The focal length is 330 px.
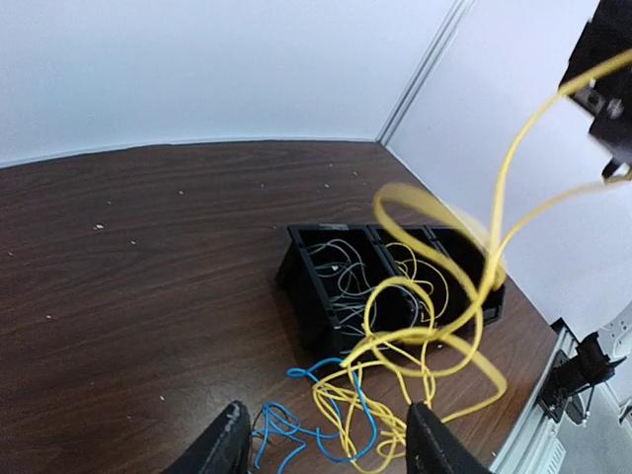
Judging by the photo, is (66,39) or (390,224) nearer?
(66,39)

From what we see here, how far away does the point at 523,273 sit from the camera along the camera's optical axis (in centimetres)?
72.4

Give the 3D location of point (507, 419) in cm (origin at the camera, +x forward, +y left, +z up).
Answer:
(40.8, -27.9, -26.3)

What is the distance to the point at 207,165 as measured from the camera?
53.7cm

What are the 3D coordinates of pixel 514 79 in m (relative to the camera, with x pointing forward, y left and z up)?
(0.639, -0.458, 0.402)

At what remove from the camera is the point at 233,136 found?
64.6 cm

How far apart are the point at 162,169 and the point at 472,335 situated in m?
0.58

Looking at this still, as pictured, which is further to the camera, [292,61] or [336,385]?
[292,61]

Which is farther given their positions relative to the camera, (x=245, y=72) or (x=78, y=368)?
(x=245, y=72)

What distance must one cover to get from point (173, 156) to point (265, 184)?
0.17 metres

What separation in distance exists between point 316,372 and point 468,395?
0.775 feet

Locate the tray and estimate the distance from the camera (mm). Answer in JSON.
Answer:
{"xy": [308, 286], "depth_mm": 373}

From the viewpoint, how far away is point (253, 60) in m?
0.54

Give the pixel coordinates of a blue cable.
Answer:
(296, 427)

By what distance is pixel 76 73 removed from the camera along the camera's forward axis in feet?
1.17

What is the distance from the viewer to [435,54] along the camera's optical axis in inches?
29.93

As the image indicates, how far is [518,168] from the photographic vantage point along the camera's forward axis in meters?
0.69

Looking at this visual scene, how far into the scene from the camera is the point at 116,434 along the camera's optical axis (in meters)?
0.23

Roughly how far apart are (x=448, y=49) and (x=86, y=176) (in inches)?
34.59
